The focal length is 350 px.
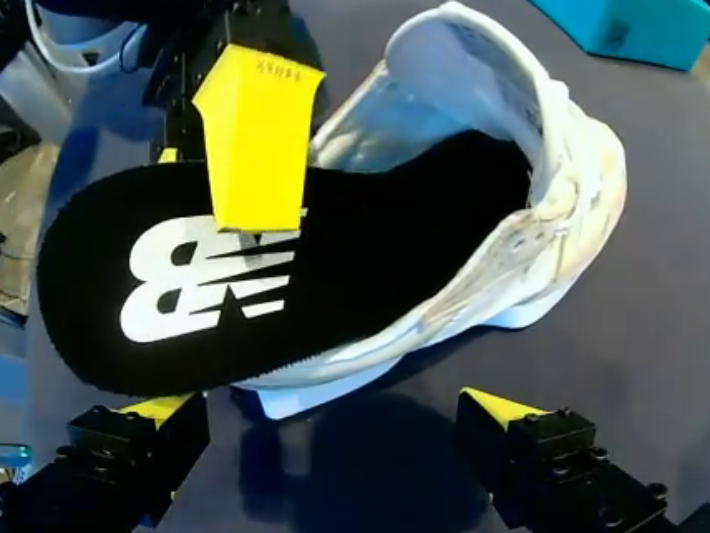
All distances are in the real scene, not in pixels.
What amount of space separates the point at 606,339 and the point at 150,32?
30.2 centimetres

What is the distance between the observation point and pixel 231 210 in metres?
0.071

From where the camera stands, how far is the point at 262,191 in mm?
74

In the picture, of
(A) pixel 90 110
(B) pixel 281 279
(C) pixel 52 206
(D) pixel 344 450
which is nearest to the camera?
(B) pixel 281 279

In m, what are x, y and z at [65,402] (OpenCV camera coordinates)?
(-0.218, 0.104, 0.182)

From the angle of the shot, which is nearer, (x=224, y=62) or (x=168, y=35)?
(x=224, y=62)

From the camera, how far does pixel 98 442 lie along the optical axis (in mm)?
55

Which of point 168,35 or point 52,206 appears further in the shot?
point 52,206

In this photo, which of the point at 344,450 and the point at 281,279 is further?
the point at 344,450

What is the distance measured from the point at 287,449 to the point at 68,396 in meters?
0.178

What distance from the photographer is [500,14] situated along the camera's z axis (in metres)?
0.327

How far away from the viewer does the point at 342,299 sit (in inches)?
3.87

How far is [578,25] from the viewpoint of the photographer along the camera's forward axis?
28.8cm

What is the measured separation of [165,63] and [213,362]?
11.9 centimetres

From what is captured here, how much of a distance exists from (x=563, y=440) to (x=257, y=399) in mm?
164

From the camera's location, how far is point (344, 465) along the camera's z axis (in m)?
0.169

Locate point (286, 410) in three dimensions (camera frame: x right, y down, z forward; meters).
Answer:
(-0.036, 0.077, 0.173)

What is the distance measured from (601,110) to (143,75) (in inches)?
20.03

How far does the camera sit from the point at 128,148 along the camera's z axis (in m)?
0.268

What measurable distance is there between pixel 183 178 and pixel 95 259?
28 millimetres

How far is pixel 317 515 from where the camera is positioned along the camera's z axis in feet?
0.518

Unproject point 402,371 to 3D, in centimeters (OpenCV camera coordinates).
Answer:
(2.7, 5.8, 18.8)

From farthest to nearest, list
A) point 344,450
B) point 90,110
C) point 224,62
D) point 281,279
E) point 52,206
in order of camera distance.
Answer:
point 90,110, point 52,206, point 344,450, point 281,279, point 224,62
